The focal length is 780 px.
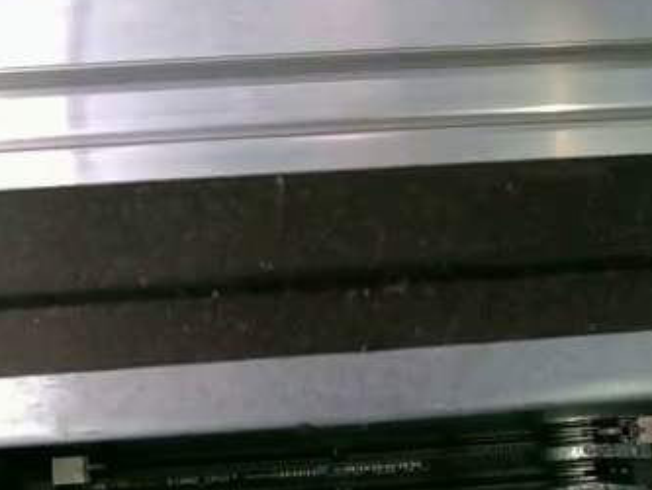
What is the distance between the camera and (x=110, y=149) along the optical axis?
9.53 inches

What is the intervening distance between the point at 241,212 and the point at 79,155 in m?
0.199

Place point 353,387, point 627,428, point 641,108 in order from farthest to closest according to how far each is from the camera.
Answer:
point 641,108 → point 627,428 → point 353,387

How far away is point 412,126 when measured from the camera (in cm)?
24.6

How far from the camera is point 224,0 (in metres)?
0.253

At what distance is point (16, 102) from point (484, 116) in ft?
0.474

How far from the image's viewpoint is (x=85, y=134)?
24.3 centimetres

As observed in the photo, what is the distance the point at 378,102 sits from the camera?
24.7 cm

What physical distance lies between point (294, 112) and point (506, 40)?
71 millimetres

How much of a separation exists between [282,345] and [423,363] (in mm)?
10

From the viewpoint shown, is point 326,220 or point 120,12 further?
point 120,12

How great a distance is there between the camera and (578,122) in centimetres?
24.7

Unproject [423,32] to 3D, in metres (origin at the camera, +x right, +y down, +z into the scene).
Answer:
(0.031, -0.066, 0.252)

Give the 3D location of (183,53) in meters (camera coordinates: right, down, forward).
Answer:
(-0.044, -0.059, 0.249)

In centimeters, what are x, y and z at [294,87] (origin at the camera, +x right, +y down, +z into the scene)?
(-1.0, -4.8, 24.7)

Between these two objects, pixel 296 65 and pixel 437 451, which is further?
pixel 296 65

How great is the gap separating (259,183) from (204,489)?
0.505ft

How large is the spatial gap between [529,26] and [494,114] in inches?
1.26

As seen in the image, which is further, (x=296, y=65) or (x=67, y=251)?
(x=296, y=65)

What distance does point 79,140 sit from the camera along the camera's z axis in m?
0.243

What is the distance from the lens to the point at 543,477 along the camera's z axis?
0.641ft

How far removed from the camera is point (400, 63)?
0.250 meters

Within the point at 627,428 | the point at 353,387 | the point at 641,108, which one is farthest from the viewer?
the point at 641,108
